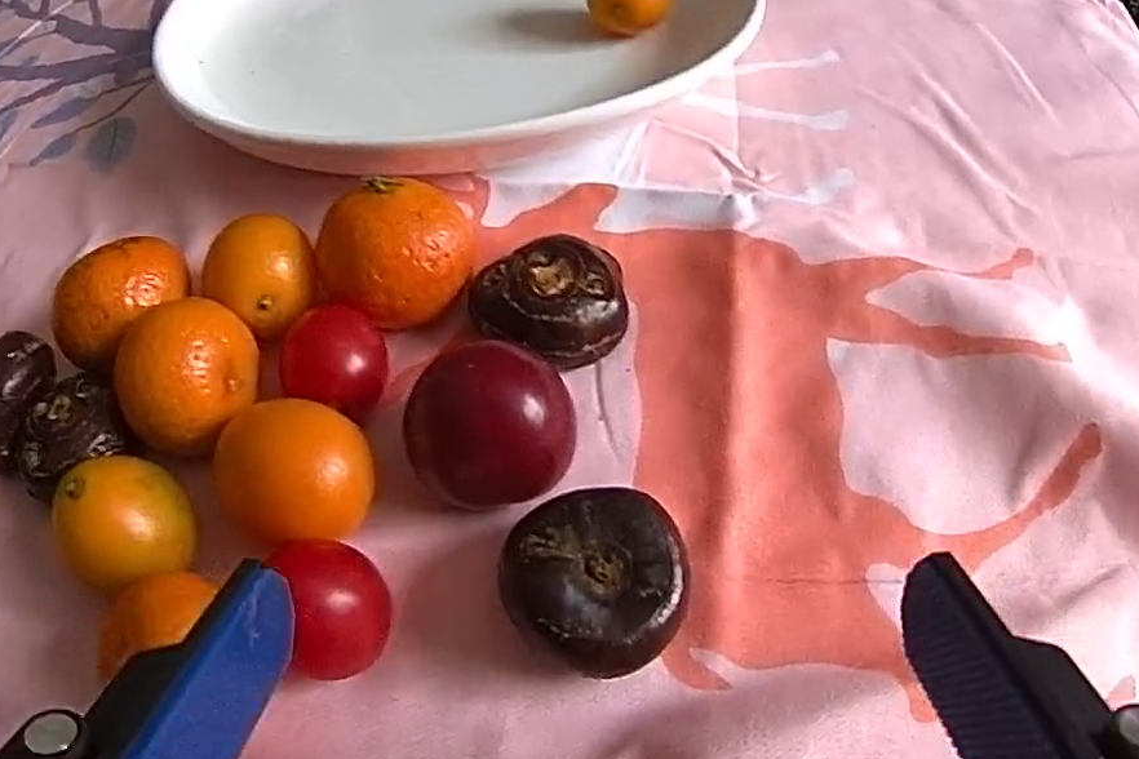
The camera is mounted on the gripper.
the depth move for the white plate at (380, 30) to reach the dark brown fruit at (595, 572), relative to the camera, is closer
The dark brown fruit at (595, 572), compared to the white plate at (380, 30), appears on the right side in the image.
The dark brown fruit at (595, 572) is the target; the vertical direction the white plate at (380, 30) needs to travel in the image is down.
